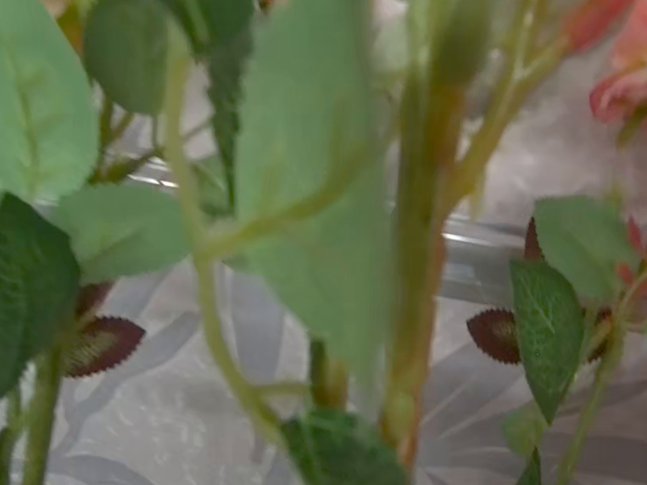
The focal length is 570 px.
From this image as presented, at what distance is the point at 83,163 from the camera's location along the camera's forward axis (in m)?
0.136

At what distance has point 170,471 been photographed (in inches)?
15.60

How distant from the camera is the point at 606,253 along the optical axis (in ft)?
0.600

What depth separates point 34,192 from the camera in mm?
140

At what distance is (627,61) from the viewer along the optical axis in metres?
0.181

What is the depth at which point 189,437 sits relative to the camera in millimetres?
381

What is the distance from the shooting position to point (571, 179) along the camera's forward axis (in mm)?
268

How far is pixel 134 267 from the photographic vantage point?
0.493 feet

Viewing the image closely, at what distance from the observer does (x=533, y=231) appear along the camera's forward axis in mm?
204
